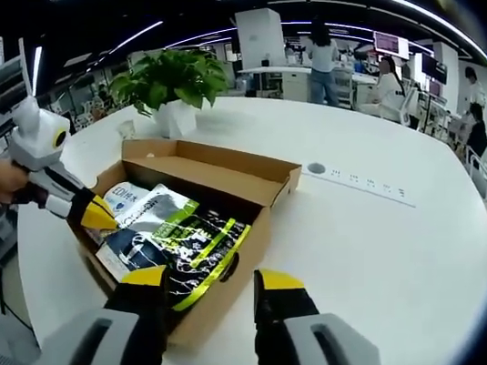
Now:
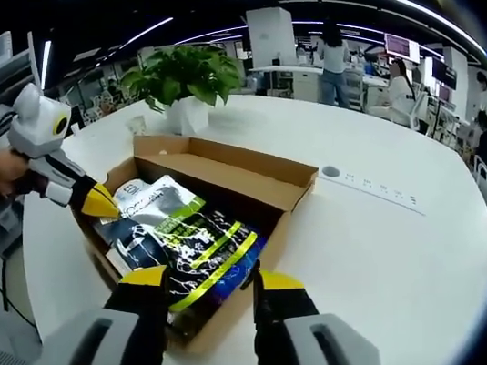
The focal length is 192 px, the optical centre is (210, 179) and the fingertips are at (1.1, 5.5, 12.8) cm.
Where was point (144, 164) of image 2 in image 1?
[132, 167]
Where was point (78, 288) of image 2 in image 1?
[76, 293]
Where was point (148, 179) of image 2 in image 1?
[137, 182]
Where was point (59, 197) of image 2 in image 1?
[59, 209]
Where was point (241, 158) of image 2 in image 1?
[226, 159]
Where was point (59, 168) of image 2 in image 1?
[58, 181]
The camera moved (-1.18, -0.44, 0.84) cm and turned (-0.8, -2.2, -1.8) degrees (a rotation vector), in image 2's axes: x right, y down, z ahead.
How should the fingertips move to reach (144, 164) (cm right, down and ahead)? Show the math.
Match in image 1: (132, 167)
Lens distortion: small
With the camera's turn undone = (132, 167) rotated by (0.8, 2.2, 1.8) degrees = (141, 162)
Disparity in x = 141 − 144 = -3 px, too small to triangulate
Depth ≈ 32.7 cm
Right of the camera ≈ -11.8 cm
Down from the camera ≈ -2.8 cm
Offset = (right, down, depth) − fingertips = (-11.8, -2.8, 32.7) − (1.1, 5.5, 12.8) = (-12.9, -8.3, 19.9) cm
Is that point where the fingertips would close? no
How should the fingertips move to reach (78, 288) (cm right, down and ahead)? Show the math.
Match in image 1: (76, 293)
Lens distortion: too large to triangulate
Depth ≈ 21.4 cm
Right of the camera ≈ -20.8 cm
Down from the camera ≈ 17.1 cm
Offset = (right, down, depth) − fingertips = (-20.8, 17.1, 21.4) − (1.1, 5.5, 12.8) = (-21.9, 11.6, 8.6) cm
Is that point where the fingertips would close? no
